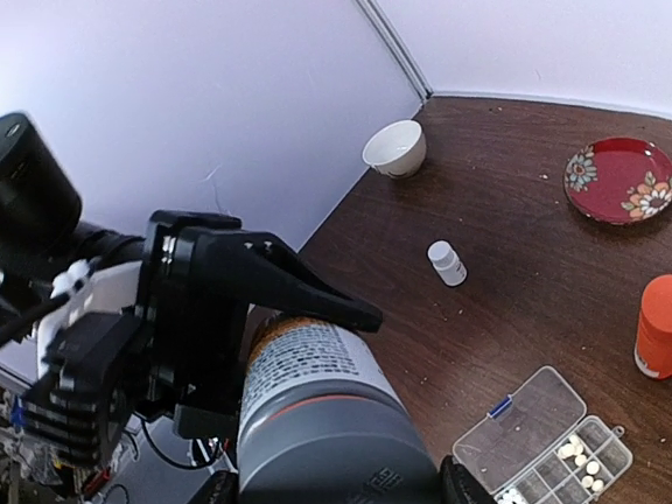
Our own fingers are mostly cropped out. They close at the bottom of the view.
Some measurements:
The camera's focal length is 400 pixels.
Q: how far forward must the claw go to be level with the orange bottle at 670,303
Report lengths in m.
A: 0.137 meters
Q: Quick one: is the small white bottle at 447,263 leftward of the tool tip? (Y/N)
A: N
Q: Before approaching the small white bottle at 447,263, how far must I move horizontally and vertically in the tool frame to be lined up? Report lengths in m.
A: Right by 0.136 meters, down by 0.084 meters
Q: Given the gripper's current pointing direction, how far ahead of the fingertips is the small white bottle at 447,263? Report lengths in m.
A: 0.371 meters
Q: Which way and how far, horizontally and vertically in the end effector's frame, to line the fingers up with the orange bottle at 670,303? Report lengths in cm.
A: Right by 25.6 centimeters, down by 2.3 centimeters
